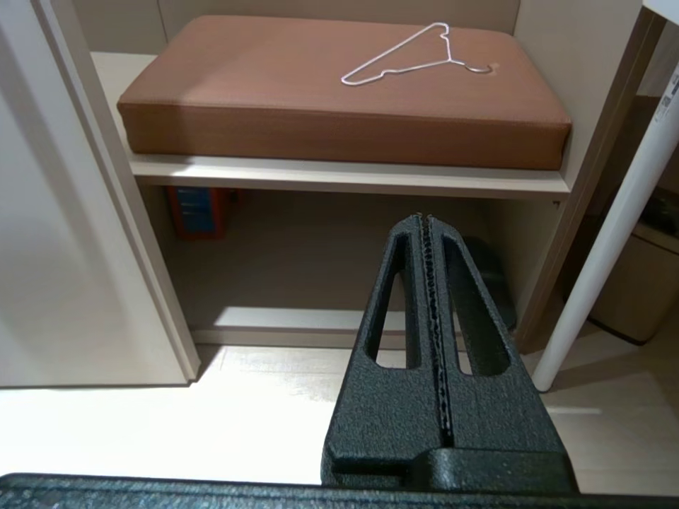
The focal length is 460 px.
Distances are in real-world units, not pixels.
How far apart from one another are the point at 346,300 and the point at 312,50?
508mm

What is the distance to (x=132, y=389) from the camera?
92.1 cm

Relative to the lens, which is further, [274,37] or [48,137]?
[274,37]

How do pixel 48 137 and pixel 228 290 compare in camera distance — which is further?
pixel 228 290

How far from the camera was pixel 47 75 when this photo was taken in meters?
0.53

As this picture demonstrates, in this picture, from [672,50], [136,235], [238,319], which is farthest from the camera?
[238,319]

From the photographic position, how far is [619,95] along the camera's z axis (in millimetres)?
561

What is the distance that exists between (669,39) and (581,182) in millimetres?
210

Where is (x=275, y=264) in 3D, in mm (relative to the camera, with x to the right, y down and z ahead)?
(-148, 24, 1081)

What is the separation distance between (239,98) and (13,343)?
1.927 feet

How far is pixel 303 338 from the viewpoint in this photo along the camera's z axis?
97.3cm

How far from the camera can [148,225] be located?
0.71 meters

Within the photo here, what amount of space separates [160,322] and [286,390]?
0.902 feet

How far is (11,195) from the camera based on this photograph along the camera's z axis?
2.071 ft

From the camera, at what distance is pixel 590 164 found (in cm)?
63.2

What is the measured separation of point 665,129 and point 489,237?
61.6 cm

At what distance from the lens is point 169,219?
3.617 ft

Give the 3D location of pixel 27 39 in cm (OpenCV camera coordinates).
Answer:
(-32.5, -22.5, 50.1)

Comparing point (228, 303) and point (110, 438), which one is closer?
point (110, 438)

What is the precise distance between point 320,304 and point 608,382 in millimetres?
626

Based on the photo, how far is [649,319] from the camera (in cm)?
89.4

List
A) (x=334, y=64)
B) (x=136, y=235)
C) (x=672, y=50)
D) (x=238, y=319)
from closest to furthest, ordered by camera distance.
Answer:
(x=672, y=50) → (x=136, y=235) → (x=334, y=64) → (x=238, y=319)

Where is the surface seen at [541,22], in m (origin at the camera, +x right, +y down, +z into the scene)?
(0.368, -0.422, 0.798)
